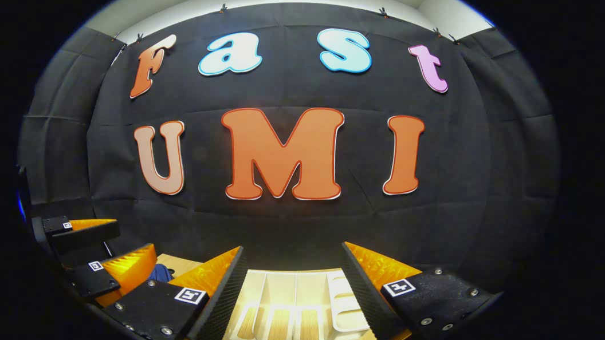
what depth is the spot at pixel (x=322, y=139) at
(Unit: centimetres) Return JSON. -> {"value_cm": 49.5}
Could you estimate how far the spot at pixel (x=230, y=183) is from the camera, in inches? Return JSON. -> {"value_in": 20.7}
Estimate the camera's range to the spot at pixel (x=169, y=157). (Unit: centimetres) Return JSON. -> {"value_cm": 50.4}
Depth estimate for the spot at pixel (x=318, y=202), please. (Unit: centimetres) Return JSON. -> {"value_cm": 54.4}
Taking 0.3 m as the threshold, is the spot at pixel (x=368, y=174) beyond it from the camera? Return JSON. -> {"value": true}
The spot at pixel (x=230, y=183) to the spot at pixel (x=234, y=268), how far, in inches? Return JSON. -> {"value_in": 18.0}
